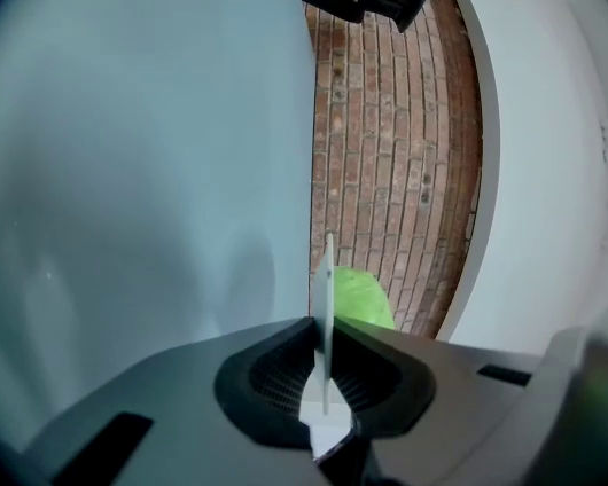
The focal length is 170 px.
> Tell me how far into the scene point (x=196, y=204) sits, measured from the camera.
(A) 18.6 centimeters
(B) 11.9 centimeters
B
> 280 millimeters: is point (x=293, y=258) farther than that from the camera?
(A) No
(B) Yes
B
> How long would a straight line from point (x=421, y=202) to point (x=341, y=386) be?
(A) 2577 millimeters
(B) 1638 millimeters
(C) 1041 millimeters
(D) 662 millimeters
D
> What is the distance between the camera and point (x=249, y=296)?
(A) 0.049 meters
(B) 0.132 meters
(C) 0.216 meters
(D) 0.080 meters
C
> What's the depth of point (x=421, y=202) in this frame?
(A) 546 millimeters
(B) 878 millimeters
A
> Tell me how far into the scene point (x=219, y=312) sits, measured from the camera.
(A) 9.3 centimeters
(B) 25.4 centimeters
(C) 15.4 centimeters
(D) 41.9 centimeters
C
